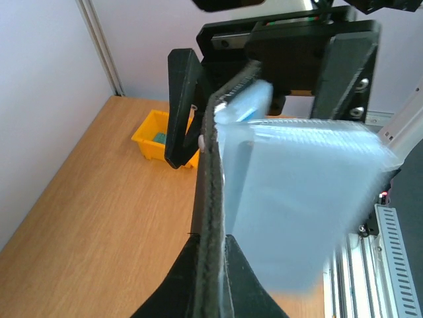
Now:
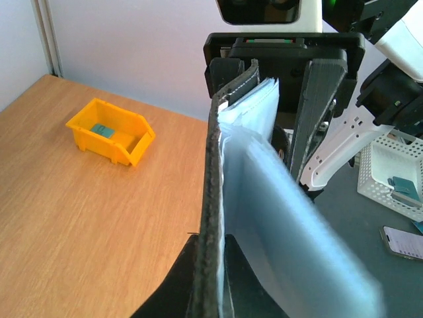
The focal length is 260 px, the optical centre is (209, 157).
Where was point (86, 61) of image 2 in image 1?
[141, 77]
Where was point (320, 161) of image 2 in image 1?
[390, 137]
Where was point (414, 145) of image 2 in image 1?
out of view
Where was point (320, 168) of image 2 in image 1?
[392, 145]
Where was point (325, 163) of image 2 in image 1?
[398, 138]
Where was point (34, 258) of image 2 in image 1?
[122, 258]
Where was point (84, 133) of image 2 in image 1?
[148, 144]
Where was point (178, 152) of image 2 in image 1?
hidden
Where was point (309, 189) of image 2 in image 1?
[383, 170]
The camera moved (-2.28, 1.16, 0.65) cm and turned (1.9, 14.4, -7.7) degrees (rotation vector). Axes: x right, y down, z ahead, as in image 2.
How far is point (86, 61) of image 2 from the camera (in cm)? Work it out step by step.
Same point in image 1: (141, 77)
Lens distortion: small
Corrected for the turn = (141, 77) rotated by (-1.9, -14.4, 7.7) degrees = (78, 65)
Parallax in x = 78 − 86 = -8 px, too small to triangulate
Depth by eye ≈ 79.3 cm
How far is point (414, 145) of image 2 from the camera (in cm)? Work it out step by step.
Same point in image 1: out of view, so can't triangulate
Depth by eye ≈ 88.2 cm
